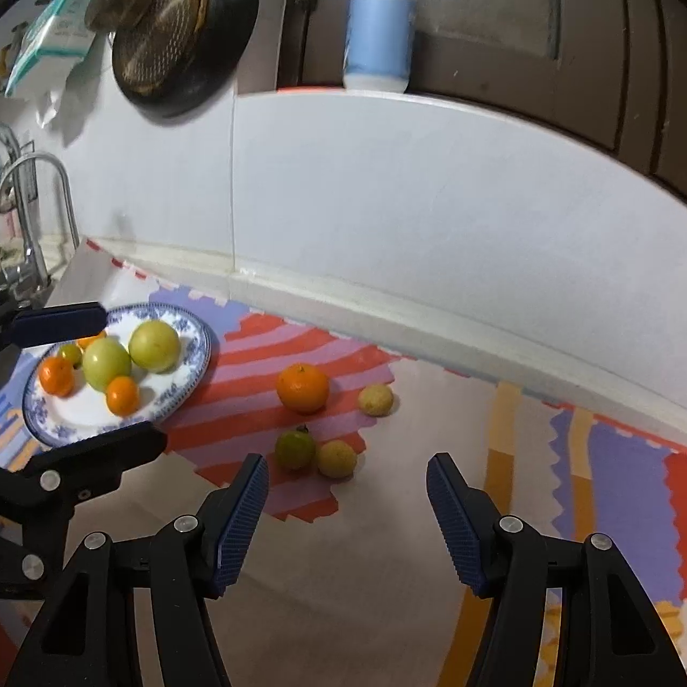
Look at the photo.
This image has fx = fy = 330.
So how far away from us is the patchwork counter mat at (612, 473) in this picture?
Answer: About 23.3 cm from the camera.
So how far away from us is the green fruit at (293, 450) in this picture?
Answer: About 21.6 cm from the camera.
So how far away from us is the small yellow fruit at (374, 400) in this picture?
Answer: About 26.0 cm from the camera.
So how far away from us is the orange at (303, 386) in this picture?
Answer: About 25.2 cm from the camera.
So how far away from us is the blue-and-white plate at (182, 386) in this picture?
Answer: About 25.8 cm from the camera.
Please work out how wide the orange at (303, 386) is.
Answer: About 4.3 cm, judging by the image.
